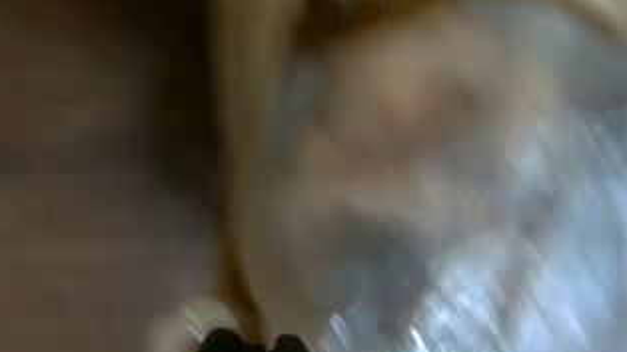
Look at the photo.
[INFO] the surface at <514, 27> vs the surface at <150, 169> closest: The surface at <514, 27>
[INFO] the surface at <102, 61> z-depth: 10 centimetres
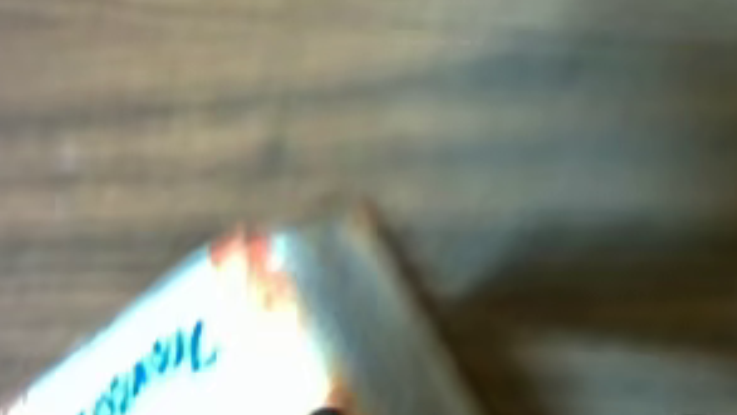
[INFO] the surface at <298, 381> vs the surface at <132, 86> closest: The surface at <298, 381>
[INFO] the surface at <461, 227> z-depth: 12 centimetres
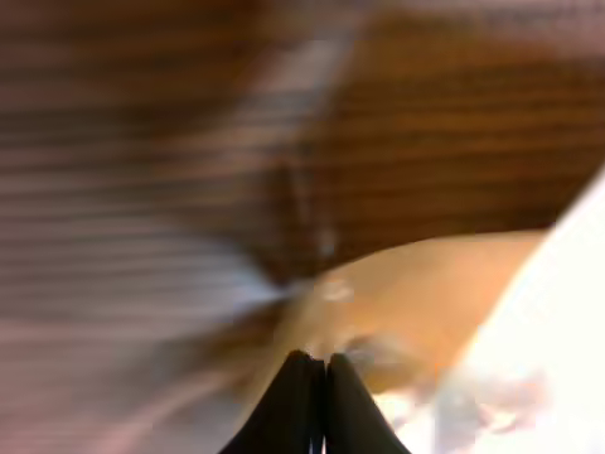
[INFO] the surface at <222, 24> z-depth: 7 centimetres
